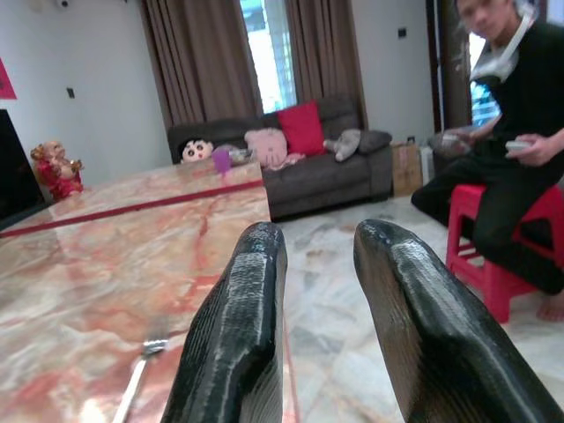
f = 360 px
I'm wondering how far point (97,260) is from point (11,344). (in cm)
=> 24.9 centimeters.
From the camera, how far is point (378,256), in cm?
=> 7.9 centimeters.
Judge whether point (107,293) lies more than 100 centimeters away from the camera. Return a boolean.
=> False
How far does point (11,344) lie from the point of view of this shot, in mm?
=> 435 millimeters.
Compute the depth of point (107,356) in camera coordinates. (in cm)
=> 37.0 centimeters.
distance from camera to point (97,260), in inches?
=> 26.5 inches.
